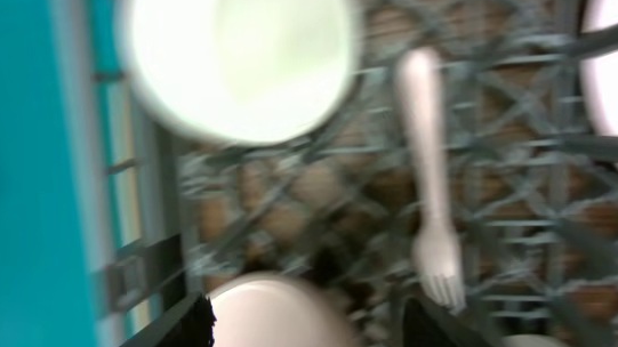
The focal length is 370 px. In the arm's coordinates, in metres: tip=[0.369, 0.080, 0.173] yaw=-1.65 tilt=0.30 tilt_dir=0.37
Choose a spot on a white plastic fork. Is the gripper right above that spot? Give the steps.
White plastic fork: pixel (430, 191)
Spot straight below the gripper: (340, 188)
Offset right in the image ≈ 0.061 m
Offset up in the image ≈ 0.001 m
Image right, in the arm's axes = (cos(yaw), sin(yaw)) = (cos(-1.65), sin(-1.65)) = (-0.079, -0.997)
Image up, in the arm's axes = (-sin(yaw), cos(yaw)) = (0.997, -0.079)
Move = offset right × image right + offset up × image up = 0.061 × (-0.079, -0.997) + 0.001 × (0.997, -0.079) = (-0.004, -0.061) m
Target = tip + move = (0.369, 0.080) + (-0.004, -0.061) = (0.365, 0.019) m
Length of the move = √((-0.004)² + (-0.061)²) = 0.061 m
Lined up (within 0.02 m)? 0.061 ≥ 0.02, so no
